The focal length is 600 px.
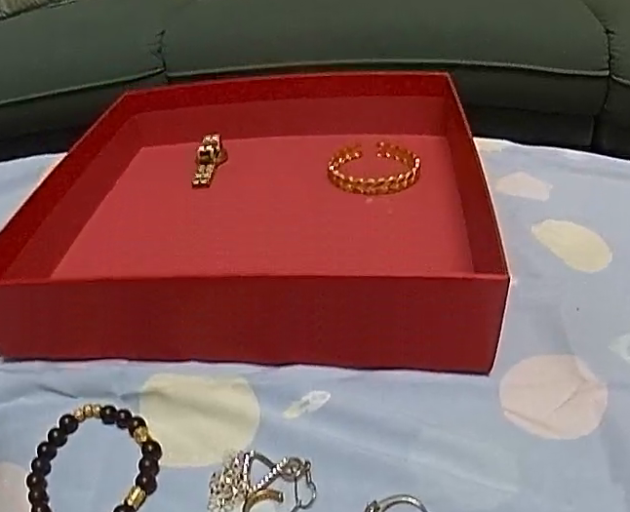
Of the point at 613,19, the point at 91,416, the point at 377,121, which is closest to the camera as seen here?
the point at 91,416

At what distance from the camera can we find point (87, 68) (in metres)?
0.950

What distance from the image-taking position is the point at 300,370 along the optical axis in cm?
24.6

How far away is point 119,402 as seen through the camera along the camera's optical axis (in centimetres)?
24.2

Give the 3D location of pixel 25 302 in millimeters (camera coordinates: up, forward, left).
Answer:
(-17, 244, 127)

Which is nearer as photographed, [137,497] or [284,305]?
[137,497]

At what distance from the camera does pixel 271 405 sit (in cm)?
23.2

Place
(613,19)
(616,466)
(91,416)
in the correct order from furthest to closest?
(613,19), (91,416), (616,466)

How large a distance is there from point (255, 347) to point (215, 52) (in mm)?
771

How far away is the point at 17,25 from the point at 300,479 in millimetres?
1244

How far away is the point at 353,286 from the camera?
0.221m

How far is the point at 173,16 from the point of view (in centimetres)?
97.7

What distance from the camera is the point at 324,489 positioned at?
7.93 inches

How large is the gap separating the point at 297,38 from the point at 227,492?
2.629 ft

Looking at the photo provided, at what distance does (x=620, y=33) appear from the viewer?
81.6 cm

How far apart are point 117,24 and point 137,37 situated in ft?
0.242

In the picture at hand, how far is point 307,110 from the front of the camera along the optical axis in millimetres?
429

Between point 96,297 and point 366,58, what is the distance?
2.387ft

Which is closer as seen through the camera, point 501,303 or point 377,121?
point 501,303

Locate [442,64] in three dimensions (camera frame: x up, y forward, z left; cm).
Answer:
(29.0, 85.7, -19.4)

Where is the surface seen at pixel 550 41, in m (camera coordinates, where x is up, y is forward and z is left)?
(0.339, 0.826, -0.361)

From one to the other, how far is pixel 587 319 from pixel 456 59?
2.198ft

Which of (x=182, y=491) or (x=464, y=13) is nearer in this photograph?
(x=182, y=491)
